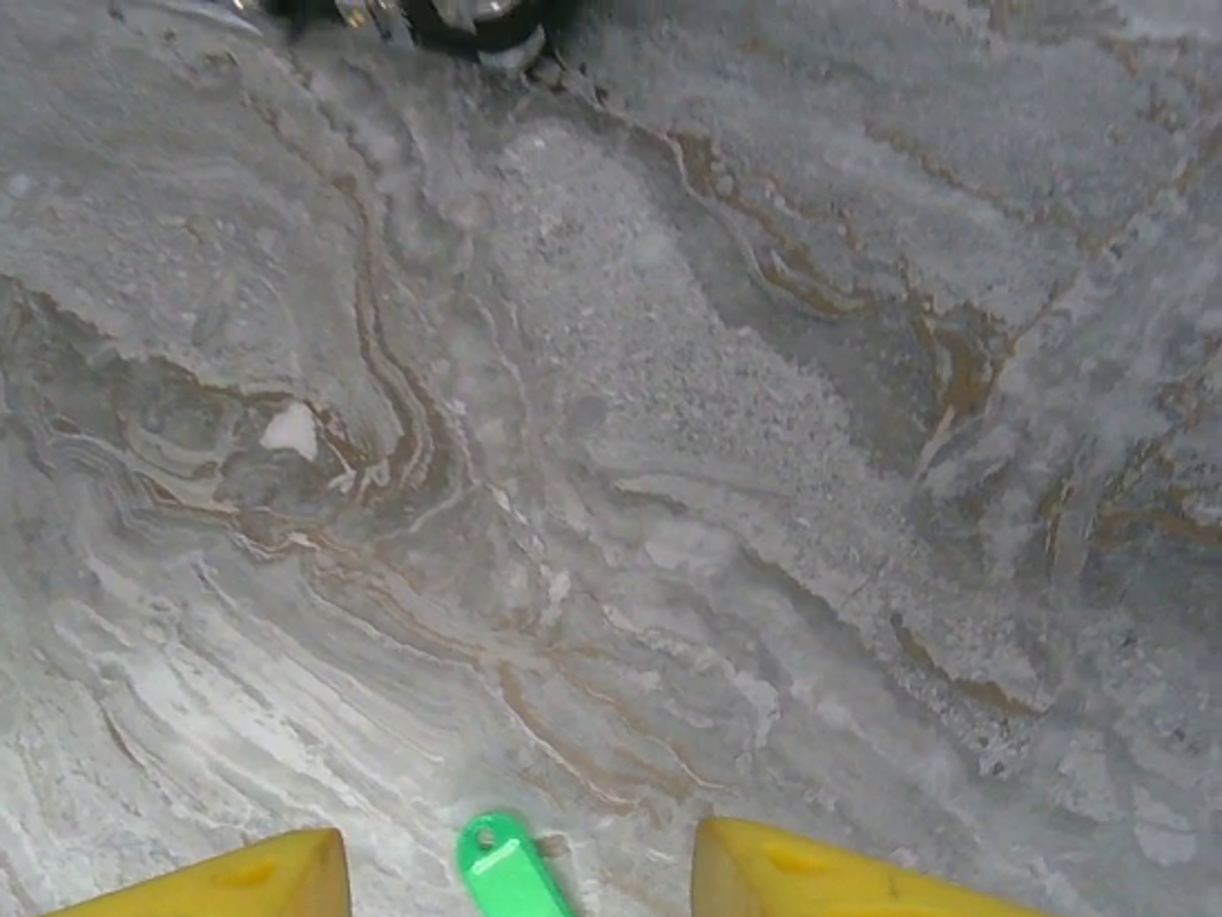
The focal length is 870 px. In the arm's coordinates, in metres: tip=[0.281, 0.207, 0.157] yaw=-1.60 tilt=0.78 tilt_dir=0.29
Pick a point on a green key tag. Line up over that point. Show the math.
Green key tag: pixel (520, 902)
Going straight down, the gripper lands at: (681, 822)
Error right in the image ≈ -0.042 m
Error up in the image ≈ -0.019 m
Image right, in the arm's axes = (cos(yaw), sin(yaw)) = (cos(-1.60), sin(-1.60)) = (-0.029, -1.000)
Image up, in the arm's axes = (-sin(yaw), cos(yaw)) = (1.000, -0.029)
Move = error right × image right + error up × image up = -0.042 × (-0.029, -1.000) + (-0.019) × (1.000, -0.029) = (-0.018, 0.043) m
New position = tip + move = (0.281, 0.207) + (-0.018, 0.043) = (0.263, 0.250) m
Distance to move = √((-0.018)² + 0.043²) = 0.047 m
Lined up before the move (within 0.02 m)? 0.047 ≥ 0.02, so no
